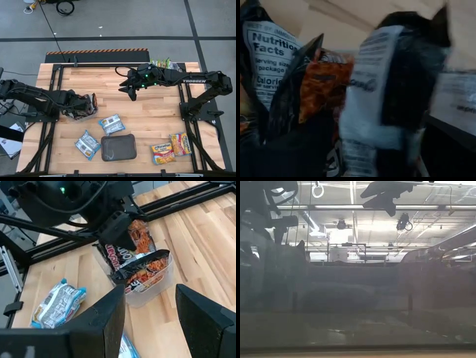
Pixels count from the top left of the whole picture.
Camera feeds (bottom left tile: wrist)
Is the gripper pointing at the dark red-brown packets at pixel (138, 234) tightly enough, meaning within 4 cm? yes
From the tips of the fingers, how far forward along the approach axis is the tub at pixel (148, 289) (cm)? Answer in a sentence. I'd say 22.5 cm.
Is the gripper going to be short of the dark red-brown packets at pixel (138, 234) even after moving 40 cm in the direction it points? no
